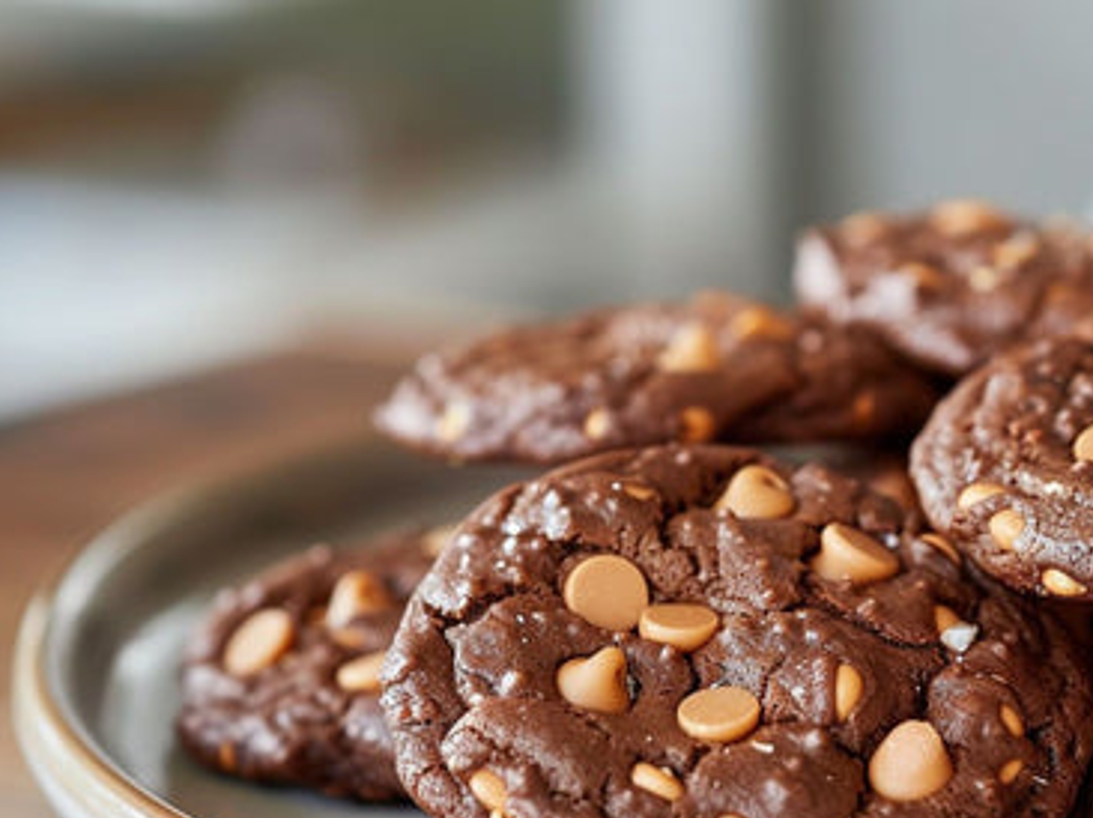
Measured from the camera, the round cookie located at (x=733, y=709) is 30.9 cm away.
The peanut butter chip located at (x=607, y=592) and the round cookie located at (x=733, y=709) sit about 2.3 cm from each other.
